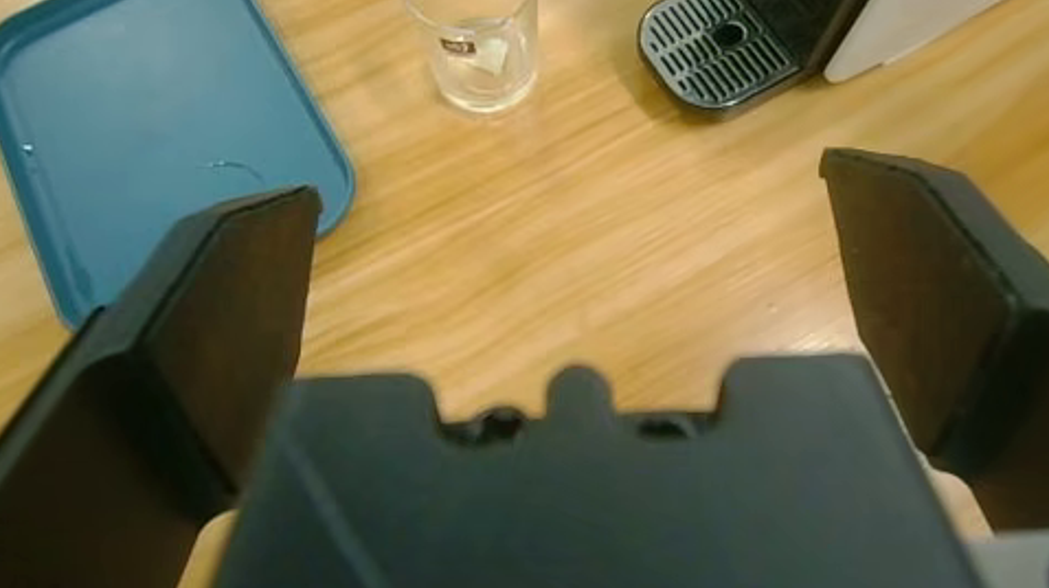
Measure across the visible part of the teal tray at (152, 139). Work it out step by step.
Physical span ~ 17.4 cm
Edges: (8, 178), (298, 70)
Span in the image = sqrt((298 - 8)**2 + (178 - 70)**2) = 309 px
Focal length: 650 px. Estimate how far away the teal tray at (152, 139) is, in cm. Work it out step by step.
Distance = focal length * physical span / span in the image = 650 * 17.4 / 309 = 36.6 cm
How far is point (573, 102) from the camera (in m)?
0.40
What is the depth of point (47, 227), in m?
0.37
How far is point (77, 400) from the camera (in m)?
0.07
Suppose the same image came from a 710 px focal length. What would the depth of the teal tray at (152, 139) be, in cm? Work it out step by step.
Distance = focal length * physical span / span in the image = 710 * 17.4 / 309 = 40.0 cm
